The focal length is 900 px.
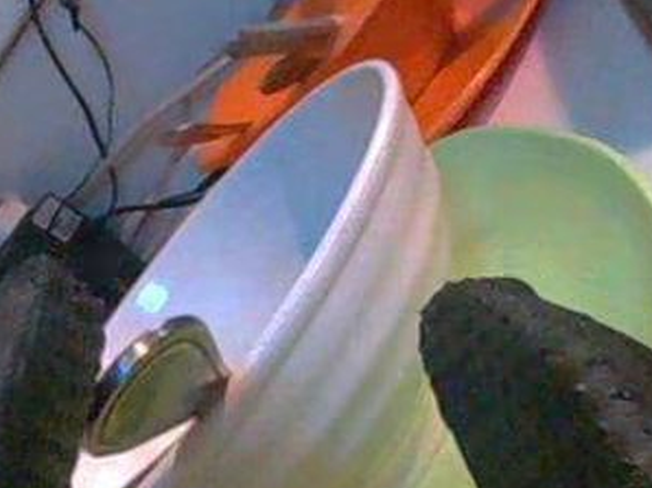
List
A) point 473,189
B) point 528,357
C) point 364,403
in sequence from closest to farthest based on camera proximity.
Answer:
point 528,357 < point 364,403 < point 473,189

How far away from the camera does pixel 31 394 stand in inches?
2.98

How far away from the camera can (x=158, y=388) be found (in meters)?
0.125

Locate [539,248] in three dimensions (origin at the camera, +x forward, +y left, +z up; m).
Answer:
(0.225, -0.051, -0.001)

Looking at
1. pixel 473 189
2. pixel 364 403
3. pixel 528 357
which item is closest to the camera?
pixel 528 357

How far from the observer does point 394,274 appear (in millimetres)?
171

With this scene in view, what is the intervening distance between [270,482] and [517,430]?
0.085m

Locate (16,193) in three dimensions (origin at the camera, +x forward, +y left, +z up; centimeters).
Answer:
(74.5, 27.3, 4.4)

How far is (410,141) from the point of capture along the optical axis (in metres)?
0.181

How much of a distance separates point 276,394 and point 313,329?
0.013 metres

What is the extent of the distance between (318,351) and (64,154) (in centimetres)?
60.5

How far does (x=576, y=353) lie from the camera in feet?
0.266

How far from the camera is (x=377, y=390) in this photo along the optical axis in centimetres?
17.5

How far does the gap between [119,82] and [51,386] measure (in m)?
0.615

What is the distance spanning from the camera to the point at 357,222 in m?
0.160

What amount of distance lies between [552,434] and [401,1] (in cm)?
31.7

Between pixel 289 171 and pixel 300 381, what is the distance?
12.3cm

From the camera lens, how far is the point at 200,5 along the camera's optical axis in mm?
619

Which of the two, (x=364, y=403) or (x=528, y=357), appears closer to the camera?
(x=528, y=357)

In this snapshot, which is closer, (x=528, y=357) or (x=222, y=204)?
(x=528, y=357)

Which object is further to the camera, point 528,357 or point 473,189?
point 473,189

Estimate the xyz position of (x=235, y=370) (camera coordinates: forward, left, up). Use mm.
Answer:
(149, 16, -22)

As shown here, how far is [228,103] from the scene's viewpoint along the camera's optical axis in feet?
1.606
